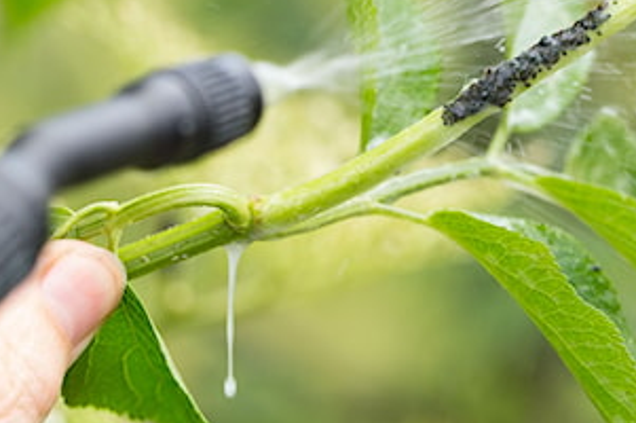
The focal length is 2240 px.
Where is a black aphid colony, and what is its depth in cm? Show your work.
Pixel: (522, 68)
Edges: (444, 121), (607, 11)
Apparent span = √((607 − 444)² + (121 − 11)²) = 197 px
True span ≈ 4.2 cm
Depth = focal length × true span ÷ apparent span = 2240 × 4.2 ÷ 197 = 47.8 cm
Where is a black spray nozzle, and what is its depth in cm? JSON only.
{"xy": [22, 191], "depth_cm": 42.1}
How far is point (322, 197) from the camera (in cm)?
45.8
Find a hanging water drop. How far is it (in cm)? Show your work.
Pixel: (229, 314)
Edges: (227, 396), (235, 244)
Apparent span = √((235 − 227)² + (396 − 244)²) = 152 px
True span ≈ 3.2 cm
Depth = focal length × true span ÷ apparent span = 2240 × 3.2 ÷ 152 = 47.2 cm
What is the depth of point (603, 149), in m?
0.548
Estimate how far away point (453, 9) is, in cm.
61.0
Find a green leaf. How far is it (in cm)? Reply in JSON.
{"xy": [385, 37], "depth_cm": 51.0}
